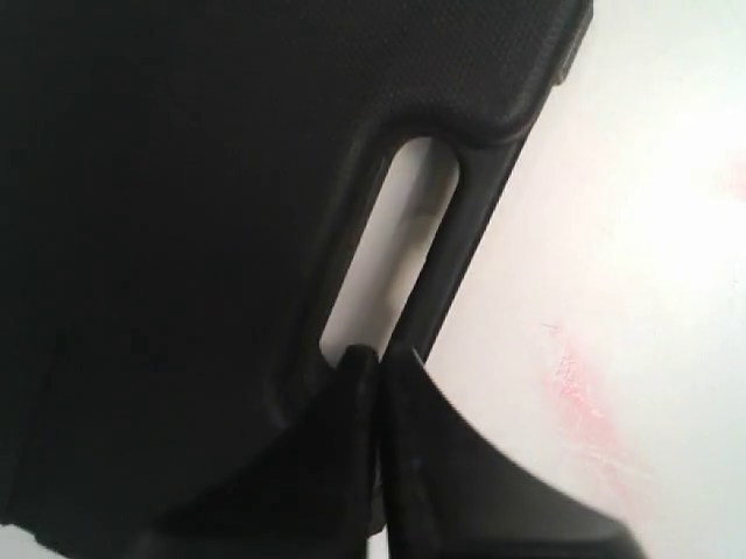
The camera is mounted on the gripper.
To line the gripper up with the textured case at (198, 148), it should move 5.3 cm to the left and 4.3 cm up.
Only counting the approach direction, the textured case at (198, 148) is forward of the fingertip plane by 7.4 cm.
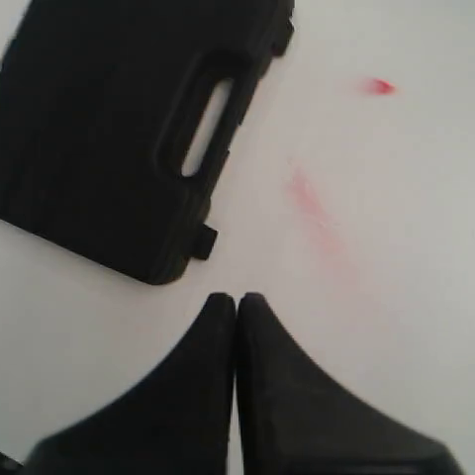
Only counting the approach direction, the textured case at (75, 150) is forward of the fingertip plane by 29.1 cm.
